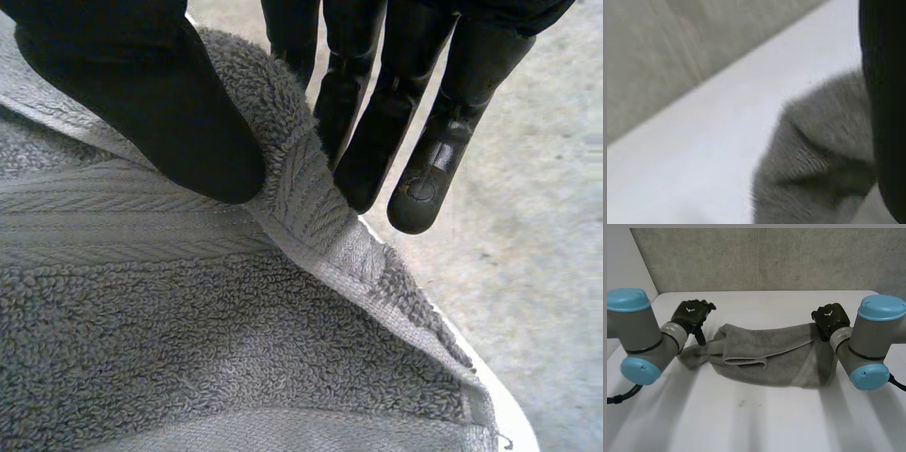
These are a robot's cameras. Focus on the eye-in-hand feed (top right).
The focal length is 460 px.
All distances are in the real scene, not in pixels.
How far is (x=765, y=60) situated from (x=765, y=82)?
8.1 cm

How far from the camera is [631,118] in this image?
23.83 inches

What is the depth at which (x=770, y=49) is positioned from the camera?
653 mm

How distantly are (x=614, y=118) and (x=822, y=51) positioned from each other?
278mm

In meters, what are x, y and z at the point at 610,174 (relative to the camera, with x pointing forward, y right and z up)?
(0.501, -0.166, -0.071)

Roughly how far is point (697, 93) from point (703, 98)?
0.035 metres

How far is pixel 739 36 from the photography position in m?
0.674

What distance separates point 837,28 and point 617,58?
0.288 m

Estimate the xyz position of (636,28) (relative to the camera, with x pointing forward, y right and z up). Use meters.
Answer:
(0.594, -0.157, 0.109)

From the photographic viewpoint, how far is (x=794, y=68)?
55.2 centimetres

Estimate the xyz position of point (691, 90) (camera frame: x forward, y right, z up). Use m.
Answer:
(0.644, -0.092, 0.030)

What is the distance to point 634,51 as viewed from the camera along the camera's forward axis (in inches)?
23.50

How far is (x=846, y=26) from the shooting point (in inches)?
24.07

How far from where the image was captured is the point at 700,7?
25.05 inches

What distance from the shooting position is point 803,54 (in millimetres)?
580

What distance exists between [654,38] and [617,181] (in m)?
0.218

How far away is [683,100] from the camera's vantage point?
0.618m
